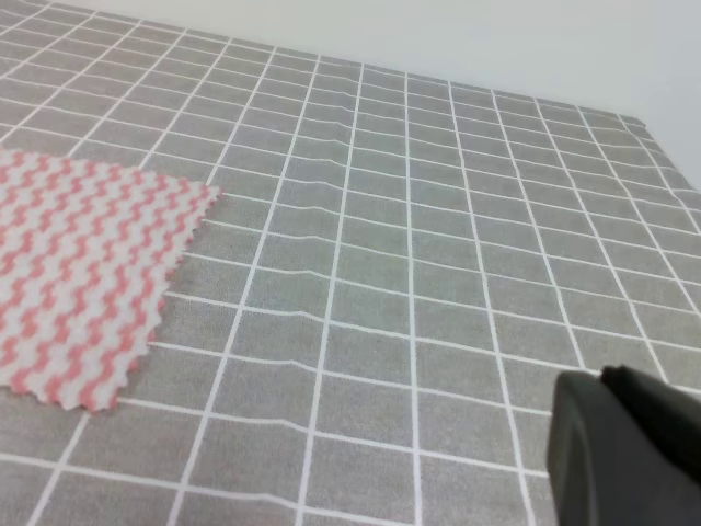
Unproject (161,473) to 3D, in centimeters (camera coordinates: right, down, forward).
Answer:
(-6.9, 7.5, 26.2)

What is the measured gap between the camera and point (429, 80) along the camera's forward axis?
701 mm

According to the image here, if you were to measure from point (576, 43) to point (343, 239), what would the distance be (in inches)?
16.28

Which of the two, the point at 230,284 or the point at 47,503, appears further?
the point at 230,284

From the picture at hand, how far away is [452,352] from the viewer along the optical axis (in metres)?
0.353

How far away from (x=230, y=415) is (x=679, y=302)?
30.5cm

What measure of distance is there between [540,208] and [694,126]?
33.4cm

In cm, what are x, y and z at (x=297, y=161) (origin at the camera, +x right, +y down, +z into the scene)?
(-3.1, -9.1, 50.1)

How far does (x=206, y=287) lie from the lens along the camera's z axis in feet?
1.182

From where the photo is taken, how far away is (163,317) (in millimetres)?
335

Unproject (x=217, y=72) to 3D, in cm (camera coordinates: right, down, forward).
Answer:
(-11.0, -19.1, 61.3)

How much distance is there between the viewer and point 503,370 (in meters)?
0.348

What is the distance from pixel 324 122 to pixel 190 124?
4.53 inches

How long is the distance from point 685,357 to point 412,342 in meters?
0.163

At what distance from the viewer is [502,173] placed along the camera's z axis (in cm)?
54.6

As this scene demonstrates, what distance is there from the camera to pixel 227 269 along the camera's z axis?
37.7 centimetres

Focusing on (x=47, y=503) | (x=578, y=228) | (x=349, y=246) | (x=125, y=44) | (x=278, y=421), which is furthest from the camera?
(x=125, y=44)

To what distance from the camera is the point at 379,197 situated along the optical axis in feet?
1.563

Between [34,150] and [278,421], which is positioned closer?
[278,421]

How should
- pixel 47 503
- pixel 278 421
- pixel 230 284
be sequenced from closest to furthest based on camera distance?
pixel 47 503 < pixel 278 421 < pixel 230 284

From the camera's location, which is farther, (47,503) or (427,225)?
(427,225)

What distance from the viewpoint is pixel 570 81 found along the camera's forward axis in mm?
706

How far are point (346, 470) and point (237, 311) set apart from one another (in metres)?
0.109
